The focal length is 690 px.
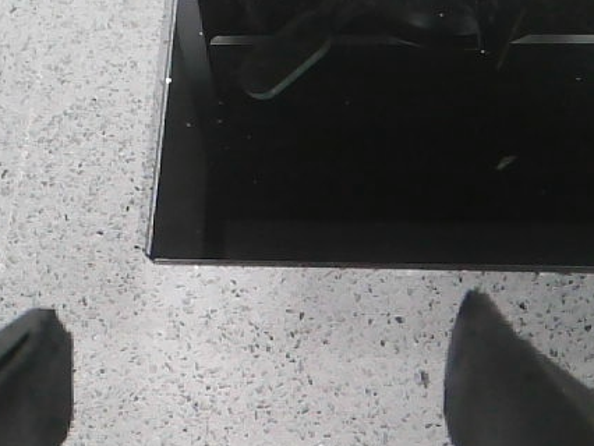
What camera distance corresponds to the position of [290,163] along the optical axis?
11.57 inches

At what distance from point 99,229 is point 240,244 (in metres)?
0.060

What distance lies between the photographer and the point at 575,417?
0.275ft

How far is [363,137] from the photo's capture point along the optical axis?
0.299m

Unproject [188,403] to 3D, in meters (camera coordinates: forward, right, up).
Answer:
(0.258, -0.041, -0.068)

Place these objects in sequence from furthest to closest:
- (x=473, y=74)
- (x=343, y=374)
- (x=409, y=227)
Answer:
(x=473, y=74)
(x=409, y=227)
(x=343, y=374)

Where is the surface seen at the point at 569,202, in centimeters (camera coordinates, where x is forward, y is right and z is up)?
(28.6, 11.1, 0.8)

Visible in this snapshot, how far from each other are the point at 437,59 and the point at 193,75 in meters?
0.111

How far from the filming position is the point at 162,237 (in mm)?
282

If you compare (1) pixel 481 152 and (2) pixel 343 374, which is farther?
(1) pixel 481 152

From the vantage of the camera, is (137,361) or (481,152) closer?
(137,361)

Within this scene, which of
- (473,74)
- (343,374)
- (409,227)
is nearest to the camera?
(343,374)

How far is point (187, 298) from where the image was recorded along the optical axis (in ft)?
0.898

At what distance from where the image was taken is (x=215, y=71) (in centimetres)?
31.2

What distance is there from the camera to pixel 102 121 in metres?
0.306

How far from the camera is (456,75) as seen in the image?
31.0 cm

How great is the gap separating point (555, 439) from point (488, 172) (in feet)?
0.706

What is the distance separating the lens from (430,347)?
0.265 m

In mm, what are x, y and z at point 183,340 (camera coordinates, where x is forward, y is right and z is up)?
(267, -44, -46)

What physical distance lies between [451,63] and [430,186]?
6.3 centimetres

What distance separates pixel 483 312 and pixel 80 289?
20.1cm

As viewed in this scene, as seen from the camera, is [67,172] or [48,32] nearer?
[67,172]
